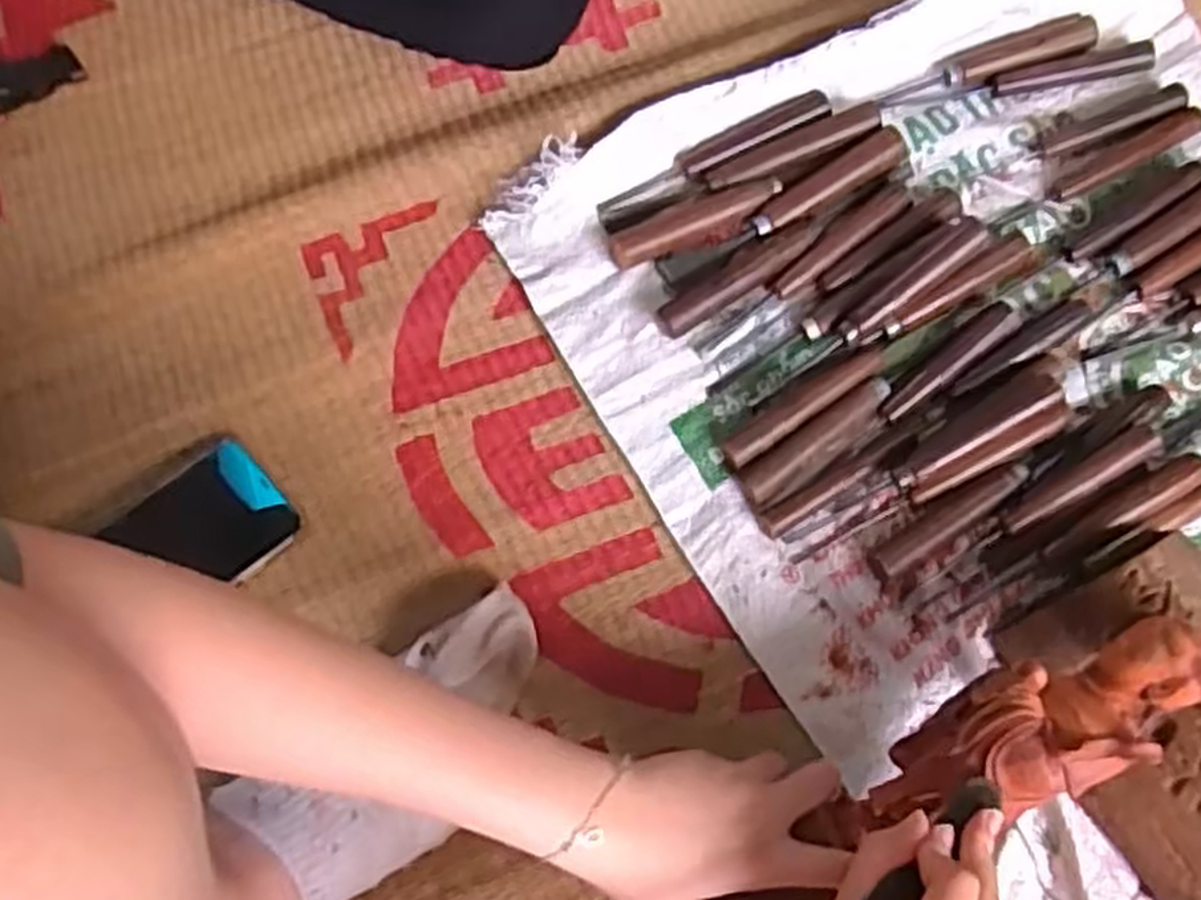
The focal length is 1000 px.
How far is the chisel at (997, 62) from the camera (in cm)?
66.2
